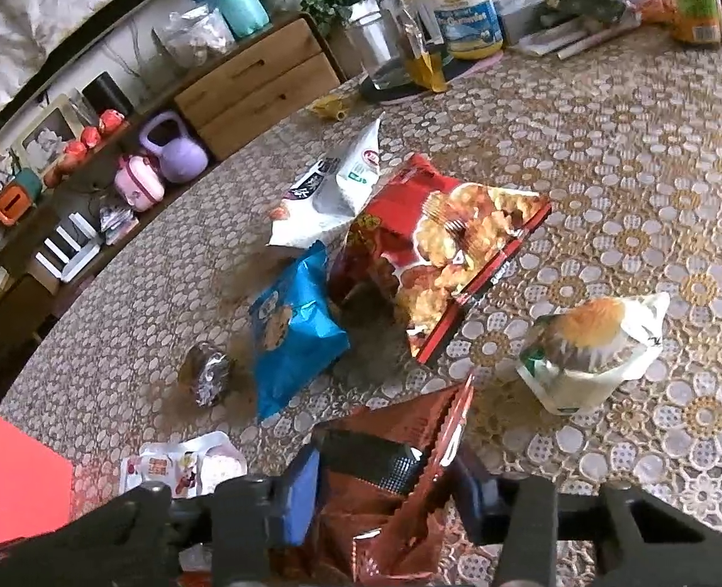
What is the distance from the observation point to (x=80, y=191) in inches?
62.41

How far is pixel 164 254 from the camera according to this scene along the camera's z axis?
0.461 meters

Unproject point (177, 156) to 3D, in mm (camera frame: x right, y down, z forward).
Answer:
(-633, -483, 1495)

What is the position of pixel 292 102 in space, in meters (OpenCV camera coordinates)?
(-0.238, -0.662, 1.523)

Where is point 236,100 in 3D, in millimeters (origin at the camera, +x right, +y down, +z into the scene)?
(-417, -651, 1453)

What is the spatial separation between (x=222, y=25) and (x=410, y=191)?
150.0 cm

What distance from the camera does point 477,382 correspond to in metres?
0.206

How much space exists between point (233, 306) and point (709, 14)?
0.488 m

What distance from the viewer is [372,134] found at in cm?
31.9

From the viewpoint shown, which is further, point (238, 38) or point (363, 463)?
point (238, 38)

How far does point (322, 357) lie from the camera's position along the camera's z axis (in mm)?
218

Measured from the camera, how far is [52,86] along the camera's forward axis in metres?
1.445

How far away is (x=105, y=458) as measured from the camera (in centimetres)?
29.5

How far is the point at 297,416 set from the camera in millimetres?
239

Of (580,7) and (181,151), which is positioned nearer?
(580,7)

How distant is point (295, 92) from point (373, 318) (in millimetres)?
1451

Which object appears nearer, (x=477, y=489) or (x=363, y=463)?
(x=477, y=489)

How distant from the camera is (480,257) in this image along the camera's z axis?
220 mm

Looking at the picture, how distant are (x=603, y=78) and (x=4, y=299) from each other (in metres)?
2.013

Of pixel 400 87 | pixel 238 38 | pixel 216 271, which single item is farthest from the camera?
pixel 238 38

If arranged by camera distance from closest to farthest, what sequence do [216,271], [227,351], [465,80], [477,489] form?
[477,489]
[227,351]
[216,271]
[465,80]

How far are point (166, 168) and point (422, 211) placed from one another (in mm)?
1544
